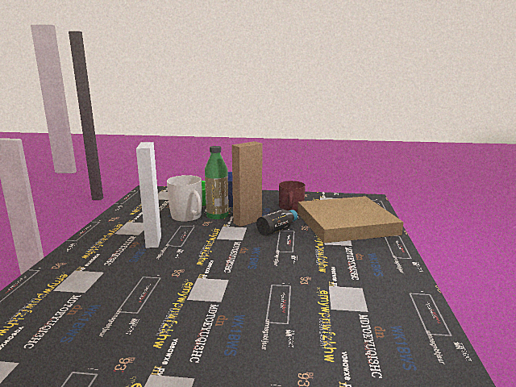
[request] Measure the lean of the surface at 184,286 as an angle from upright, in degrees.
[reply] 90 degrees
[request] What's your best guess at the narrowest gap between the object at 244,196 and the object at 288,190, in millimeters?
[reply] 88 mm
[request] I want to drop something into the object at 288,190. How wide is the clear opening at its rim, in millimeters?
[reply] 73 mm
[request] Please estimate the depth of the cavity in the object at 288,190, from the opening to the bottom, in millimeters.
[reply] 59 mm
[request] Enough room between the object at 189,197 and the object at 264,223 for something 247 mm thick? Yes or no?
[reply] no
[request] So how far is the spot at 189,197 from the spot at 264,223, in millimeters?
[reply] 216 mm
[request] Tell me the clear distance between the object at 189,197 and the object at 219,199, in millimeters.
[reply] 9 mm
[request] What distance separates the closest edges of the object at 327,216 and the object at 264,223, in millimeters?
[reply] 27 mm
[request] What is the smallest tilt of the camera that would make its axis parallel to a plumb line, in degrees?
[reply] 71 degrees
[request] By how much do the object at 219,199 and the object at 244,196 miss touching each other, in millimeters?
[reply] 44 mm
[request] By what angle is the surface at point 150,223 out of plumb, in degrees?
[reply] 0 degrees
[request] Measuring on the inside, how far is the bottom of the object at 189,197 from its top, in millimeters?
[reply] 98 mm
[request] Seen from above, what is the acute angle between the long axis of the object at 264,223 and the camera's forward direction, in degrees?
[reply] 48 degrees
